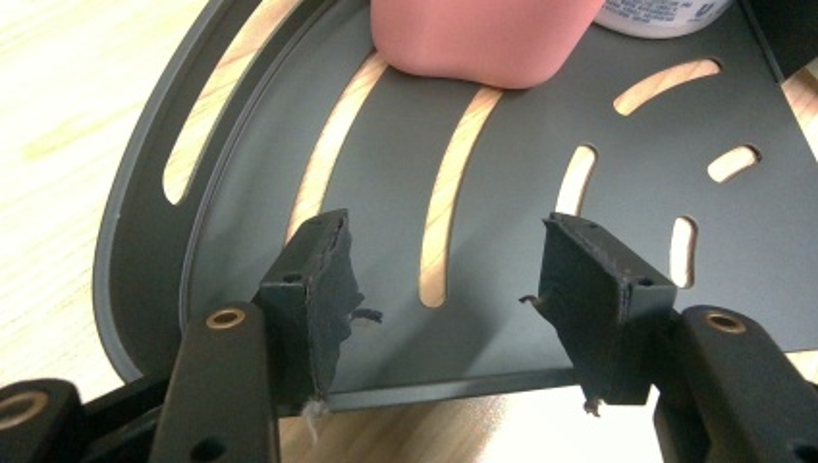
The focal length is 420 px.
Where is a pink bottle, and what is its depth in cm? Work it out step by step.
Location: (492, 43)
Endpoints: (375, 44), (575, 44)
Size in pixels = 575 - 375 = 200 px
Physical size ~ 6.3 cm
Distance = focal length * physical size / size in pixels = 420 * 6.3 / 200 = 13.2 cm
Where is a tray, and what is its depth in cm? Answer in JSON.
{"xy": [186, 255], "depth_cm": 11.5}
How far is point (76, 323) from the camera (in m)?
0.11
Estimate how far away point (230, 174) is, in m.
0.13
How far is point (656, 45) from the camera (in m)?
0.17
